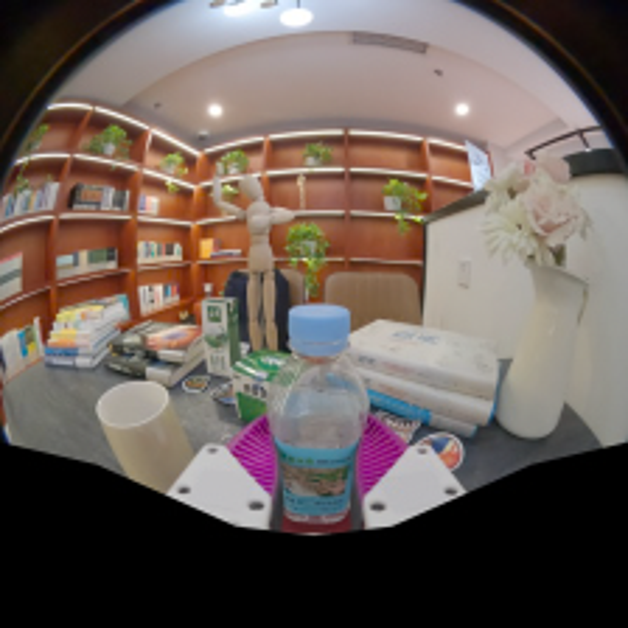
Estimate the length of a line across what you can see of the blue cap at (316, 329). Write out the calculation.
Actual size ≈ 2.7 cm
Opposite edges: (290, 329), (349, 329)
Apparent size = 349 − 290 = 59 px
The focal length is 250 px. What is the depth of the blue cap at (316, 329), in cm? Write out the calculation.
Depth = focal length × actual size / apparent size = 250 × 2.7 / 59 = 11.4 cm
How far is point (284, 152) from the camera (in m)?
2.125
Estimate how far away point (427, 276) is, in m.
1.109
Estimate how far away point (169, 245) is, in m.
2.118
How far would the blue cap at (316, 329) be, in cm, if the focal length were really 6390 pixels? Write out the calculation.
Depth = focal length × actual size / apparent size = 6390 × 2.7 / 59 = 292.4 cm
